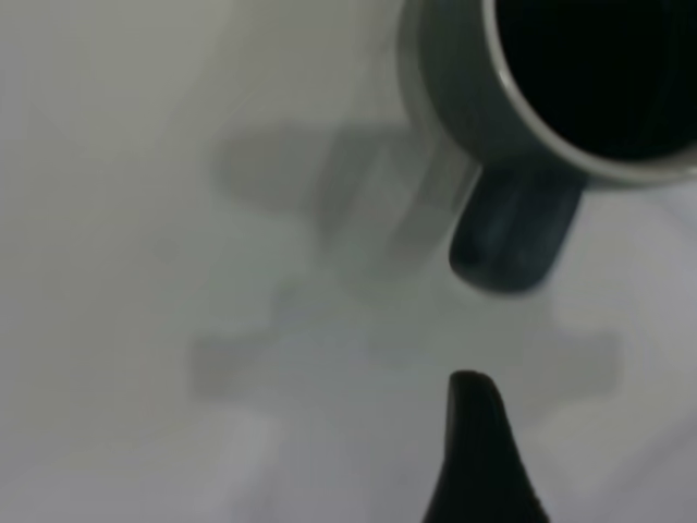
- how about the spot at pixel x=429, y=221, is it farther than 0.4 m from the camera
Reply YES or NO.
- NO
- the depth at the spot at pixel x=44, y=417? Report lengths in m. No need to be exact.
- 0.27 m
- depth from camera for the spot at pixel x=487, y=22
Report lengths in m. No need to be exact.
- 0.16 m
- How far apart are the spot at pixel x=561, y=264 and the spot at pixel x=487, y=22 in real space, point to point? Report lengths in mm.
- 123 mm
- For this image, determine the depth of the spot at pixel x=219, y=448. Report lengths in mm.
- 273 mm
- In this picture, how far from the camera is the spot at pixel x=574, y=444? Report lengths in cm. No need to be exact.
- 27 cm
